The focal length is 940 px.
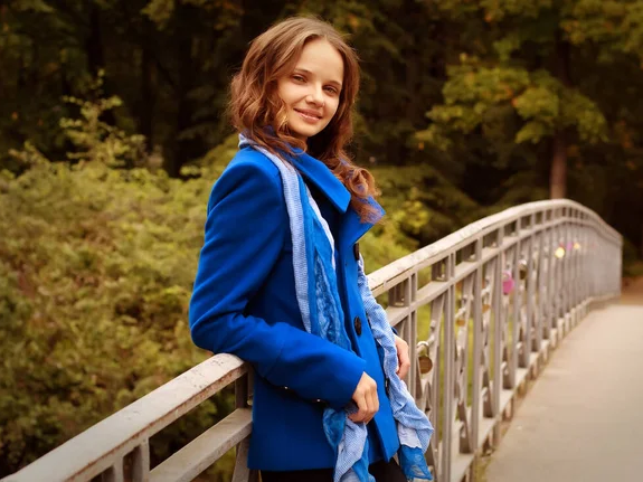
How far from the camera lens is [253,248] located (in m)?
1.93

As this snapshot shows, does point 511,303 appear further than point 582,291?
No

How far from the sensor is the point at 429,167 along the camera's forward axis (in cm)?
1969

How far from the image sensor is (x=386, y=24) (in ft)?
63.7

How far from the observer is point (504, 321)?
5539 millimetres

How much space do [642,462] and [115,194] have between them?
25.4 ft

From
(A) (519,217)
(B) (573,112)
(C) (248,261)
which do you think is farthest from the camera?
(B) (573,112)

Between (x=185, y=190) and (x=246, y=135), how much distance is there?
32.0ft

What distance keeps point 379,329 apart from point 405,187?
646 inches

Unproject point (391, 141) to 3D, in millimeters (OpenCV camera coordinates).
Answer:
(1524, -2152, 20384)

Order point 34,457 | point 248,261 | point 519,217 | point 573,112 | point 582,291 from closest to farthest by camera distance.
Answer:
point 248,261 → point 519,217 → point 34,457 → point 582,291 → point 573,112

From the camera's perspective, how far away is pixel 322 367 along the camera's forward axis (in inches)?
76.6

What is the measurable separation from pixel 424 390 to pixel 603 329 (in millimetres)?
5948

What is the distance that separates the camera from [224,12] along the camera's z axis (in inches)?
748

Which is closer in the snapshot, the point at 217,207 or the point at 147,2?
the point at 217,207

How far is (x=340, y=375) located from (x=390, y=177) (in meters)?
16.3

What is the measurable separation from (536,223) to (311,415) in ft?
19.3

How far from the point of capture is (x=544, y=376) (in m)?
6.67

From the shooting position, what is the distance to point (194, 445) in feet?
6.15

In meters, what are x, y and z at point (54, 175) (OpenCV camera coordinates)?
(-3.43, -0.85, 12.11)

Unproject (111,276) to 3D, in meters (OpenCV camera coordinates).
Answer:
(-2.13, 0.36, 9.55)

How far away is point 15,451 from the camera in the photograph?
795cm

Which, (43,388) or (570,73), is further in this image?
(570,73)
